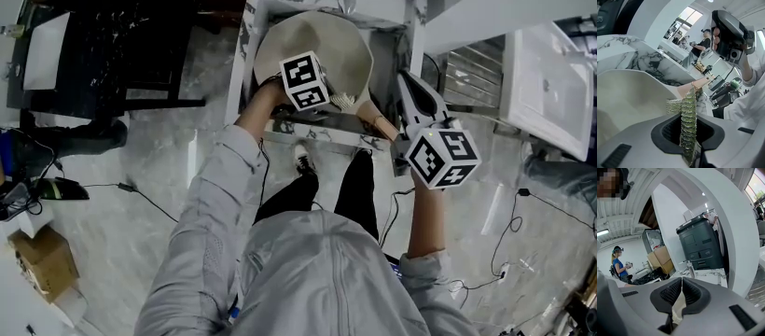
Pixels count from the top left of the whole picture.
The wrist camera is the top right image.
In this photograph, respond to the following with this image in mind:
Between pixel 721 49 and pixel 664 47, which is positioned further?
pixel 664 47

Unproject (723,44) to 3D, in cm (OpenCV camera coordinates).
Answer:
(10.8, -10.5, 10.2)

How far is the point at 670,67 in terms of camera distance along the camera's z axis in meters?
0.22

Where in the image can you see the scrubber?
[688, 103]

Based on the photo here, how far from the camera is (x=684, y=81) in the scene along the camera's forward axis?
23.8 centimetres

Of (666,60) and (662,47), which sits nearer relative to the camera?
(666,60)

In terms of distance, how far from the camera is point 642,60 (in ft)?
0.73

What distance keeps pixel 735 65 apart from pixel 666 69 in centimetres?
25.4

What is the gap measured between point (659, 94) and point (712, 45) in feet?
0.67

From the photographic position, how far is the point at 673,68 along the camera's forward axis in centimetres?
21.9

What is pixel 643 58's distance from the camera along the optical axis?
0.22m

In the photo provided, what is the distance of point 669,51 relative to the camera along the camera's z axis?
20.16 inches

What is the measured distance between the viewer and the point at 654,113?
0.497 ft

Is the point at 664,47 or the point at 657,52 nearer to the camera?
the point at 657,52

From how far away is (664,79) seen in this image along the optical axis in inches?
9.94

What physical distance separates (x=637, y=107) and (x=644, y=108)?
0.075ft

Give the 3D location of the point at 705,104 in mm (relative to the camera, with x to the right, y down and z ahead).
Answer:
(66, 57, 136)

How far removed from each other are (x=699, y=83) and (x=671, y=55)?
47.8 centimetres

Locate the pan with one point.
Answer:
(624,99)
